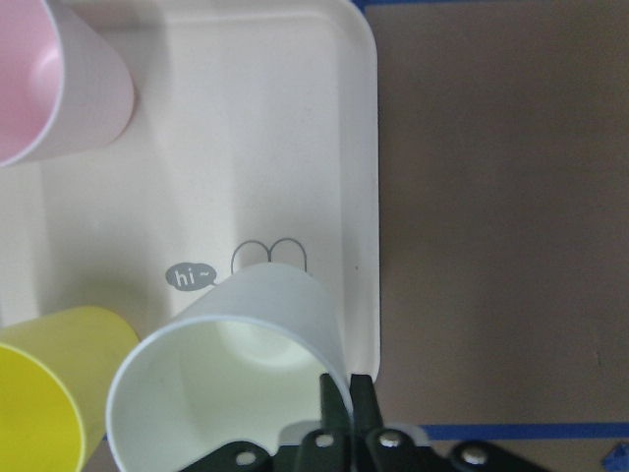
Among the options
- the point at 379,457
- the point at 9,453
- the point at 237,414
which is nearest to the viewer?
the point at 379,457

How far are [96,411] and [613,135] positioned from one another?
281 mm

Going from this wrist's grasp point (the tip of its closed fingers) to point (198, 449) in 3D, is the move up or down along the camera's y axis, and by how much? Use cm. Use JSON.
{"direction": "down", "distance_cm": 2.2}

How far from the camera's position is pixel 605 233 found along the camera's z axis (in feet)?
0.804

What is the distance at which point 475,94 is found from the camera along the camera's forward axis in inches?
9.22

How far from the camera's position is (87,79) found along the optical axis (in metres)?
0.175

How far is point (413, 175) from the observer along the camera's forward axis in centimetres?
24.3

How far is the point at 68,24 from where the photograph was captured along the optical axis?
0.164 m

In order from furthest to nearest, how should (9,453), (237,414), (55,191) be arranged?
(55,191) → (9,453) → (237,414)

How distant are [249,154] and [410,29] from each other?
10.3 cm

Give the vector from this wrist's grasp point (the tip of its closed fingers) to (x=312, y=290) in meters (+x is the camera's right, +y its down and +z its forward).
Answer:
(-0.015, -0.034, 0.039)

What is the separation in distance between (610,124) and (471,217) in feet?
0.278

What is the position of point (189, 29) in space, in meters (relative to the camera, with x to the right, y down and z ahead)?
(-0.065, -0.106, 0.230)

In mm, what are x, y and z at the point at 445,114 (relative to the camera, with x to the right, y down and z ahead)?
(67, -64, 237)

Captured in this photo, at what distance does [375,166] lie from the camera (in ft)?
0.779

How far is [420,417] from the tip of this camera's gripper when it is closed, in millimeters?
126

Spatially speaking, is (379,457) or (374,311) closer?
(379,457)

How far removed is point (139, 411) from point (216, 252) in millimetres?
109

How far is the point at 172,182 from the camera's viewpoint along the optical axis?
245 millimetres

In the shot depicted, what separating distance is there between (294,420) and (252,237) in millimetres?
100

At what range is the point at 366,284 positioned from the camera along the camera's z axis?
24.9 cm

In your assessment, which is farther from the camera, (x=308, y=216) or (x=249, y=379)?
(x=308, y=216)

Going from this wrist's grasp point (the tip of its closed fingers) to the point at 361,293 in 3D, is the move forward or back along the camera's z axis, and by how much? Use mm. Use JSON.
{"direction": "forward", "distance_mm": 91}

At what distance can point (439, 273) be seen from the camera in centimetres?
25.1

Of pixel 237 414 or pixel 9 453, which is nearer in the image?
pixel 237 414

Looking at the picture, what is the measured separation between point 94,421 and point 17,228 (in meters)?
0.125

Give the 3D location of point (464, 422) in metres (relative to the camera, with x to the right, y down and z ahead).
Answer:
(0.086, 0.108, 0.266)
